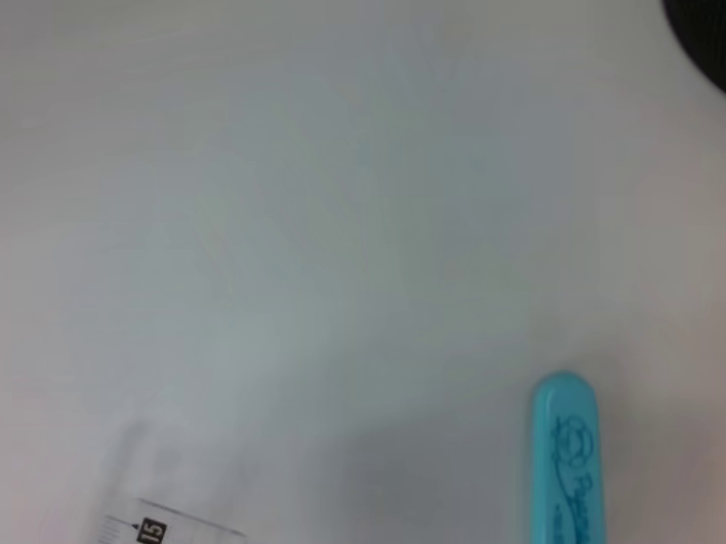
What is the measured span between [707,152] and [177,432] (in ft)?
0.497

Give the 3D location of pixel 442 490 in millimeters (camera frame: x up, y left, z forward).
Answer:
(-52, -19, 193)

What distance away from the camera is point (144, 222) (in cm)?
20.1

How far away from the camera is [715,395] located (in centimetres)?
20.2

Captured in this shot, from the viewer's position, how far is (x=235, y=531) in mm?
189

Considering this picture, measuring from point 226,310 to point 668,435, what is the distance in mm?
111

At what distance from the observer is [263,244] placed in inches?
7.95

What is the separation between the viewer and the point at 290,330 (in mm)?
198

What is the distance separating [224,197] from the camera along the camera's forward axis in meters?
0.203

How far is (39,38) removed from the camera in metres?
0.209

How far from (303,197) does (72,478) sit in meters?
0.085

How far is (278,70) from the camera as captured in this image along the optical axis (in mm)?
211

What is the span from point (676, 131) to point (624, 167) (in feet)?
0.058

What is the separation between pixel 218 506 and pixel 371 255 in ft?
0.228

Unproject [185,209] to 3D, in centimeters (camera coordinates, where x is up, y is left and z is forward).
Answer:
(1.6, 4.4, 20.2)

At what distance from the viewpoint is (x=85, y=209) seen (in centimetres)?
20.1

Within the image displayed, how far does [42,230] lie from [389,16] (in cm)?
10.4

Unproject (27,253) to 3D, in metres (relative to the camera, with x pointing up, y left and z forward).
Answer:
(0.004, 0.081, 0.198)
